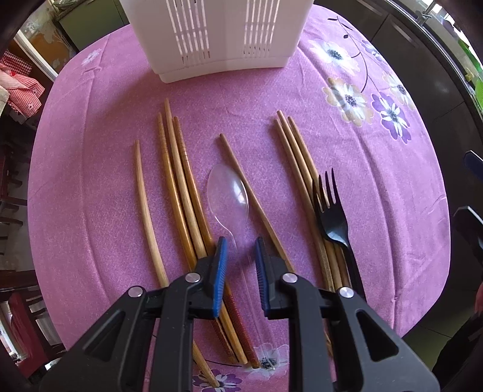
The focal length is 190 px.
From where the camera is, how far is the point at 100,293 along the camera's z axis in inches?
4.61

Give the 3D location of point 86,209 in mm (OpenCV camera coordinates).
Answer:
(-141, 11, 128)

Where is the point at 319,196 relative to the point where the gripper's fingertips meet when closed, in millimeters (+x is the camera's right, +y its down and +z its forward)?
(61, -35, 2)

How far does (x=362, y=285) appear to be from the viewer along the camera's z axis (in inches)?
4.79

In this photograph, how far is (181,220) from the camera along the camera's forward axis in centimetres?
12.7

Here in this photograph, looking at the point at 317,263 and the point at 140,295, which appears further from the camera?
the point at 317,263

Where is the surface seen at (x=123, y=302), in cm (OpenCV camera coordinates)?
(-4.8, 4.3, 5.6)

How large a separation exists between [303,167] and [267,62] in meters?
0.111

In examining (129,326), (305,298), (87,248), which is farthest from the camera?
(87,248)

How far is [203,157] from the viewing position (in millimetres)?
138

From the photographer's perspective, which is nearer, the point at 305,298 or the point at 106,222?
the point at 305,298

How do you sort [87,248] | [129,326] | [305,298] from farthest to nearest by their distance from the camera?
[87,248]
[305,298]
[129,326]

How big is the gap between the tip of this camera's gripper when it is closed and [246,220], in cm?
1.9

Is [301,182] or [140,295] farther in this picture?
[301,182]

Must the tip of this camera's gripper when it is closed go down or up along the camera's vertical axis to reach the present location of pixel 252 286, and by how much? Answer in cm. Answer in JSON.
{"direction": "down", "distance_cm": 3.0}

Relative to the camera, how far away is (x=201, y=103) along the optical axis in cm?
14.5

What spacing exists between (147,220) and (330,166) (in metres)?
0.152

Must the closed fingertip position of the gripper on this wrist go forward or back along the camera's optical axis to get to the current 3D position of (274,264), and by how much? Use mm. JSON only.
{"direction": "back", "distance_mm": 39}

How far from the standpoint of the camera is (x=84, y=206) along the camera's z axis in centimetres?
12.9

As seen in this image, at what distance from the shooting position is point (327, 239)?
0.125 m

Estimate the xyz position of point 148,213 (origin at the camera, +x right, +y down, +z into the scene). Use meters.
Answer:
(-0.069, 0.012, 0.128)

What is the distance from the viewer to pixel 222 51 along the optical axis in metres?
0.121

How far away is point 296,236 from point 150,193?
0.115 metres

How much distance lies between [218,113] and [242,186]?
0.066 metres

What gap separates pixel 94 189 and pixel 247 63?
184 mm

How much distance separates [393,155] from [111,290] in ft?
1.006

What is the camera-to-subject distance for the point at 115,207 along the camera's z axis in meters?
0.130
